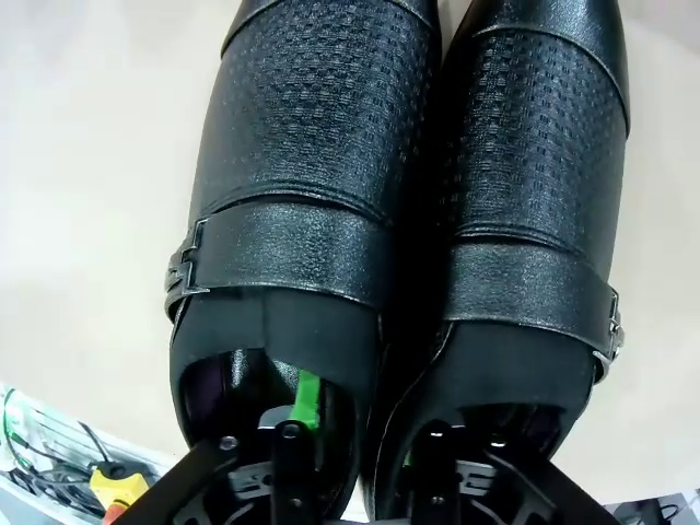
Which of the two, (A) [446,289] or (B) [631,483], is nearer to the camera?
(A) [446,289]

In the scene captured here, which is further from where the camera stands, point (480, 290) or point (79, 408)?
point (79, 408)

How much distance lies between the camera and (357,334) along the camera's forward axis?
9.4 cm

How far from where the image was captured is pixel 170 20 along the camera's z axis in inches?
5.53

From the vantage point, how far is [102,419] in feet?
0.768

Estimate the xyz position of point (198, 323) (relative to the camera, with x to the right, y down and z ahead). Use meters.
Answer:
(-0.039, 0.013, 0.096)

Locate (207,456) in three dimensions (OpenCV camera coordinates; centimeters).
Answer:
(-3.6, 4.7, 8.8)

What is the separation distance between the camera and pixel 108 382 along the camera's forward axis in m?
0.219

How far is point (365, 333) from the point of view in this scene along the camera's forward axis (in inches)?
3.65

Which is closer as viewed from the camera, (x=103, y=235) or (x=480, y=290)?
(x=480, y=290)

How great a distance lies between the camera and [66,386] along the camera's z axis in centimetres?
22.8

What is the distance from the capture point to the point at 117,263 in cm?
18.6

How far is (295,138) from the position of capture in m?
0.100

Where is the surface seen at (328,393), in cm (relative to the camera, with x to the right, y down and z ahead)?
(-0.5, 3.0, 9.3)

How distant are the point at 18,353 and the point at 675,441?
499 millimetres

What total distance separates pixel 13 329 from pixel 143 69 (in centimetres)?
21.8

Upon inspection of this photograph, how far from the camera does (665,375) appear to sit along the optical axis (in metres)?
0.181

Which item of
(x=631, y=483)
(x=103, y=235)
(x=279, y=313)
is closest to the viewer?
(x=279, y=313)

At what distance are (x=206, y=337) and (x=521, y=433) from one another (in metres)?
0.087

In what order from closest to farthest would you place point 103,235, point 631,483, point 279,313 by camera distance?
1. point 279,313
2. point 103,235
3. point 631,483

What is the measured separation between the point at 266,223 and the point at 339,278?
0.071ft

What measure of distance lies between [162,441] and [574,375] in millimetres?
250

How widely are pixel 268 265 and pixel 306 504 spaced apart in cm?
5.4
